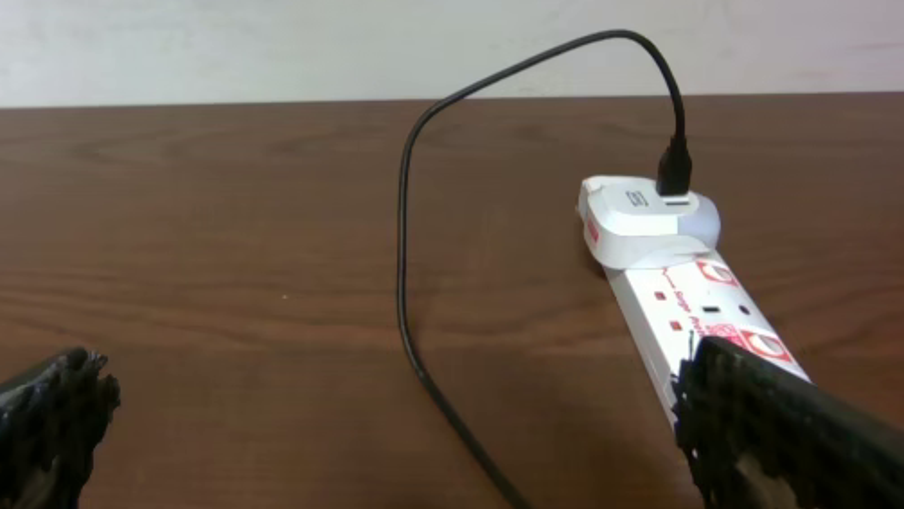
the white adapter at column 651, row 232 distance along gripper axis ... 20.8cm.
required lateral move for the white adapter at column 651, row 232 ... Right.
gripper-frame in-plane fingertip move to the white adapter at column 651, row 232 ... 14.7cm right, 8.5cm down.
